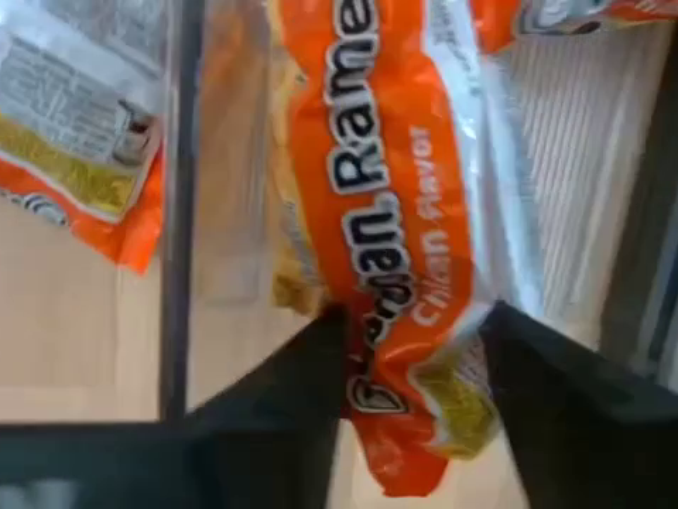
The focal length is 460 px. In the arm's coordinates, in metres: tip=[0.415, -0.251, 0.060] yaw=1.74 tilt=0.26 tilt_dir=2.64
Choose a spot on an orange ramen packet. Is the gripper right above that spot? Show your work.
Orange ramen packet: at (397, 242)
Spot straight below the gripper: (404, 332)
Gap right in the image ≈ -0.007 m
Gap up in the image ≈ 0.025 m
Image right, in the arm's axes = (cos(yaw), sin(yaw)) = (cos(1.74), sin(1.74)) = (-0.168, 0.986)
Image up, in the arm's axes = (-sin(yaw), cos(yaw)) = (-0.986, -0.168)
Move = gap right · image right + gap up · image up = -0.007 · (-0.168, 0.986) + 0.025 · (-0.986, -0.168) = (-0.023, -0.011) m
Target = tip + move = (0.415, -0.251) + (-0.023, -0.011) = (0.392, -0.262) m
Distance to move = √((-0.023)² + (-0.011)²) = 0.025 m
Lined up (within 0.02 m)? 0.025 ≥ 0.02, so no
